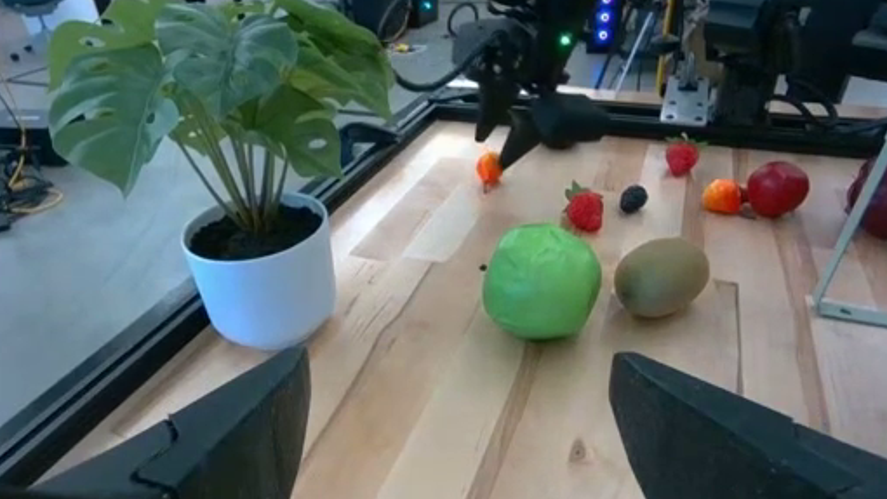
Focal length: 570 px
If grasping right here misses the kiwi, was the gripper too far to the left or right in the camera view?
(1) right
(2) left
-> (2) left
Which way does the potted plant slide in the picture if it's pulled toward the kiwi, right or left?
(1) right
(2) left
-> (1) right
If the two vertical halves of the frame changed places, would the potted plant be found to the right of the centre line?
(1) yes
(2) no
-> (1) yes
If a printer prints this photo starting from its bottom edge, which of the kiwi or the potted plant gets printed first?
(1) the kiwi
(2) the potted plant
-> (1) the kiwi
